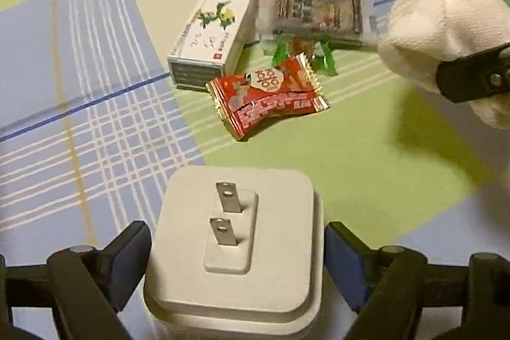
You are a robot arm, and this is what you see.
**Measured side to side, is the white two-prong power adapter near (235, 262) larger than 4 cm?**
Yep

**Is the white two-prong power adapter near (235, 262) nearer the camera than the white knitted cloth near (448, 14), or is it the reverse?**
white two-prong power adapter

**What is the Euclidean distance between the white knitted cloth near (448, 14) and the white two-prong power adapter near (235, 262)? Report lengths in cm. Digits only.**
13.1

